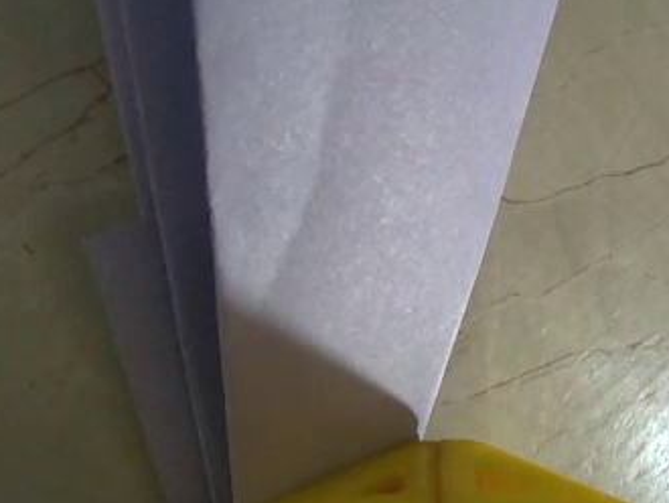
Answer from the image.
Tell me the distance from the viewpoint to pixel (x=187, y=335). I need it in metres.

0.076 meters.

Compared with pixel (x=232, y=19), is pixel (x=623, y=55) closer to the camera? Return a boolean.

False

Give the depth of pixel (x=396, y=19) relative to the camera. I need it in metres.

0.076 meters.

Give the depth of pixel (x=479, y=7) relative to the camera. I need it in metres.

0.080 meters.

Estimate depth: pixel (x=296, y=151). I need it in metres.

0.075 meters.

What is the distance between the camera and pixel (x=303, y=122) in metres?

0.074 meters.

Report the point-to-point distance between pixel (x=303, y=122) and pixel (x=232, y=19). I need it in metres.

0.012 meters.

